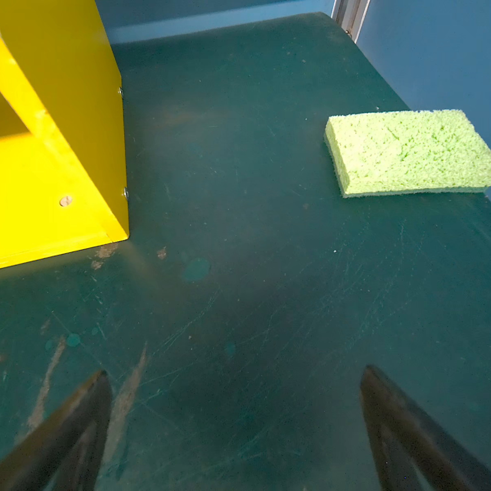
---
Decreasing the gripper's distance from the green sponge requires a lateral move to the right.
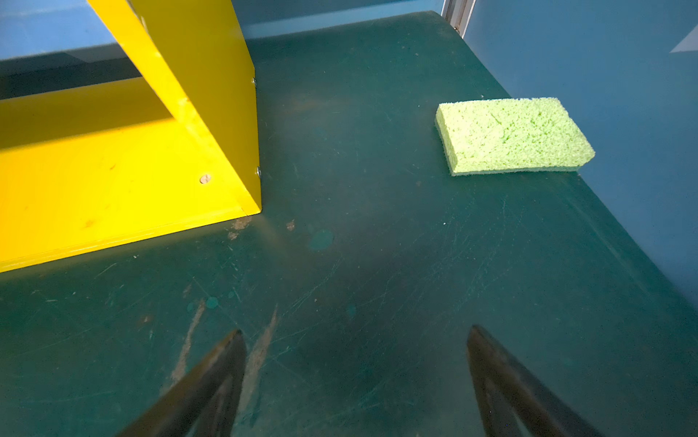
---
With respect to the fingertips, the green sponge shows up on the right side of the frame.
